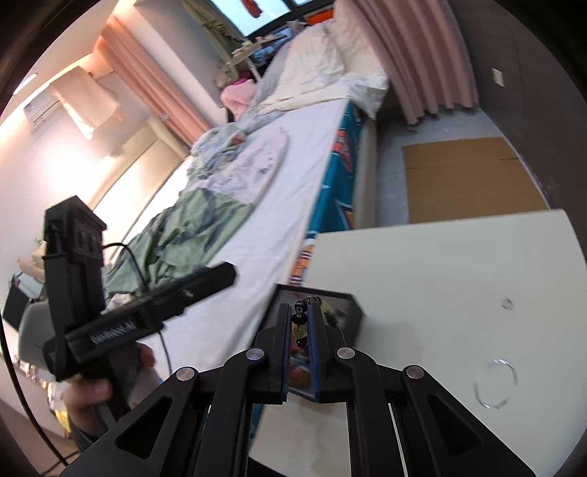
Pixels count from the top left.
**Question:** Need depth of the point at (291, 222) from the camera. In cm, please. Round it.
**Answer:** 44 centimeters, roughly.

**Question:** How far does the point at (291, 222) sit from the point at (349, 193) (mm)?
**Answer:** Best guess: 197 millimeters.

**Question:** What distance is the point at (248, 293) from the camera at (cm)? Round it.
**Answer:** I'd estimate 38 centimeters.

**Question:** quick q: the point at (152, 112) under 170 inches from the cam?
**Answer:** Yes.

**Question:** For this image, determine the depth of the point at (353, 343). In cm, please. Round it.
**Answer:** About 23 centimeters from the camera.

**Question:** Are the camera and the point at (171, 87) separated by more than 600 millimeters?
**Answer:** Yes.

